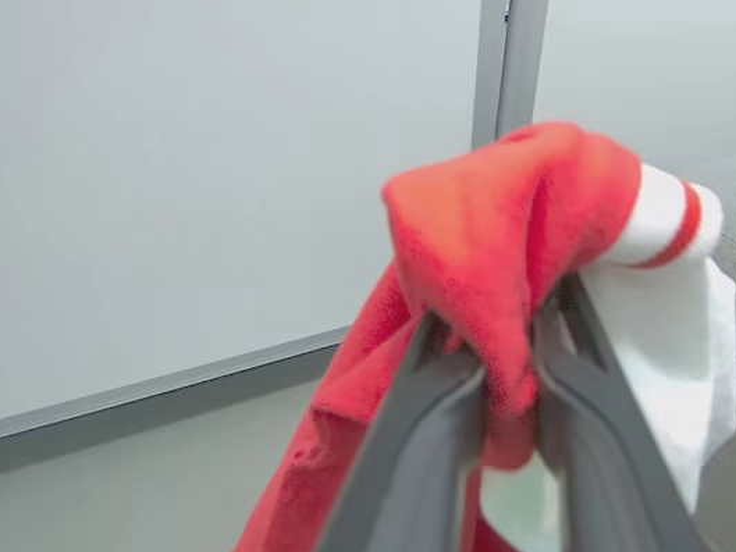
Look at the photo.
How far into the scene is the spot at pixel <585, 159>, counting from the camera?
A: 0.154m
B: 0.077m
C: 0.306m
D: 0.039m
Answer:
B
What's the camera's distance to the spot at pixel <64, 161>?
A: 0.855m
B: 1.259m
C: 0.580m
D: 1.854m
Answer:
C
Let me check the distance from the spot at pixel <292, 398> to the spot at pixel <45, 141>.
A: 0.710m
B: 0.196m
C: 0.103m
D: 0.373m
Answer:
D
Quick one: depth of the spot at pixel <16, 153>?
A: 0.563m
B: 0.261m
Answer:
A
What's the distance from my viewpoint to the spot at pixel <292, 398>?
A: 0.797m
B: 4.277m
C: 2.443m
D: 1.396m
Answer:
A
